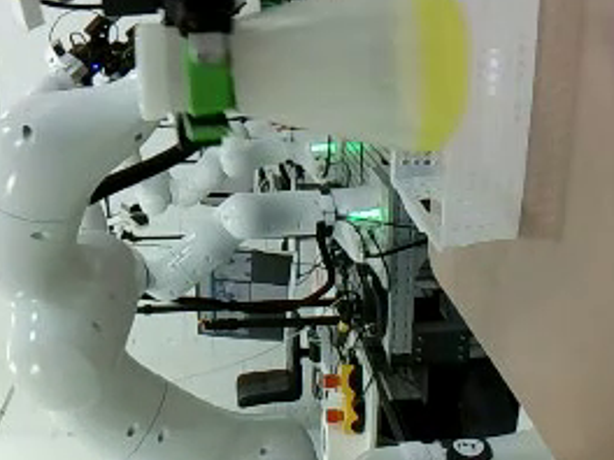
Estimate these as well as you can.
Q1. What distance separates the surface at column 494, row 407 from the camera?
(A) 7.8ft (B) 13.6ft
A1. (A)

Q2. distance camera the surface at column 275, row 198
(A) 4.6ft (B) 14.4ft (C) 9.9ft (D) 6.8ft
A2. (D)

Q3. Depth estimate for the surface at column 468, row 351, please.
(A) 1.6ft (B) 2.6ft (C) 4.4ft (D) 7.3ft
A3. (D)

